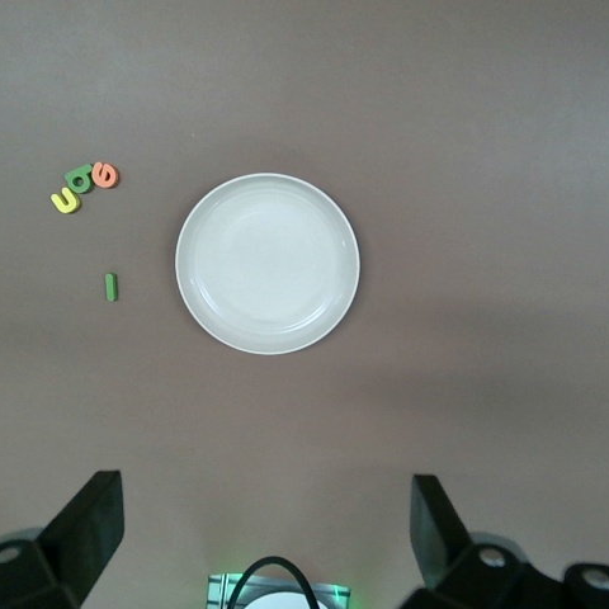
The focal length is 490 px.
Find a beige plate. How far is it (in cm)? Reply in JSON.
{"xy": [267, 263], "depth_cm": 55.0}
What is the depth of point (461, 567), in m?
0.103
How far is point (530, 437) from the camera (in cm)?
61.2
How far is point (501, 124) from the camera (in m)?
0.516
